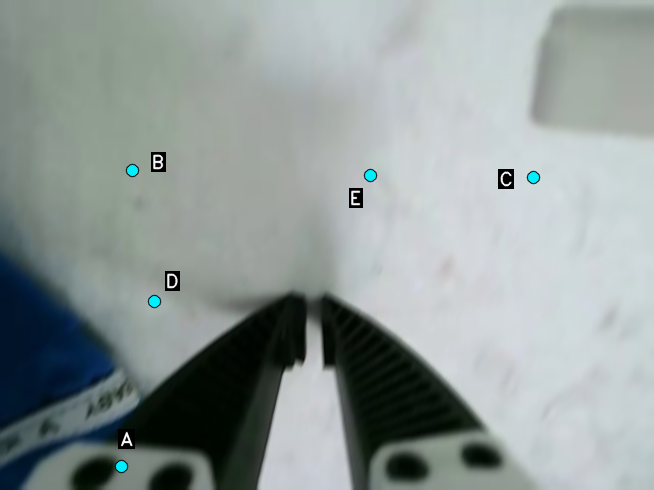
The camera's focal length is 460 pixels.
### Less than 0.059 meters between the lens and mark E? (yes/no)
no

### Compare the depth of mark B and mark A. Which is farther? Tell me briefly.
Looking at mark B and mark A, the one further back is mark B.

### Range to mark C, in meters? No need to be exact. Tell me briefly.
The distance between the lens and mark C is 0.14 meters.

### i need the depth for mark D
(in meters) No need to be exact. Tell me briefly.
The range from the camera to mark D is 0.16 meters.

